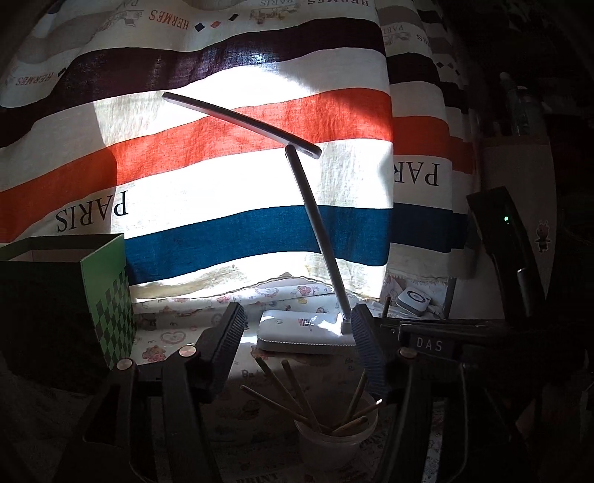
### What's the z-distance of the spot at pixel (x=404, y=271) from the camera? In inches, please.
13.2 inches.

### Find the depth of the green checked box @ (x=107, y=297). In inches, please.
6.1 inches.

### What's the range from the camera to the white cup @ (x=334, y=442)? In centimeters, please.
16.7 centimeters.

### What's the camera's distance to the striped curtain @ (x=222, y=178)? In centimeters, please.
27.1 centimeters.

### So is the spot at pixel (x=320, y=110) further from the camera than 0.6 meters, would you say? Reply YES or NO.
NO.

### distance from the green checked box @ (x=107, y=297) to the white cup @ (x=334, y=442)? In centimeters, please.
26.2 centimeters.

